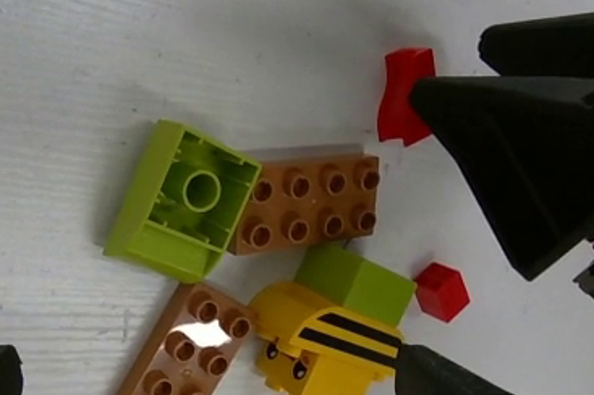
Input: how far forward must the claw go to be level with the lime brick at <182, 198>
Give it in inches.
Output: Approximately 2.5 inches
Input: Forward distance along the gripper's pointing direction, fingertips to the brown plate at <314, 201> (inches)?
Output: Approximately 3.6 inches
Input: Relative to the hand, does the green brick at <353, 279> fall on the left or right?
Output: Right
Input: Is the closest approach of the TCP's axis to the brown plate within 1.3 inches? Return a boolean.
Output: False
Input: How far left or right should I steer the arm to line up with the lime brick at <182, 198> (inches)?
Output: Left: 0.3 inches
Input: If the hand keeps moving straight where it points, how far until the fingertips are level with the green brick at <353, 279> (inches)?
Output: Approximately 2.6 inches
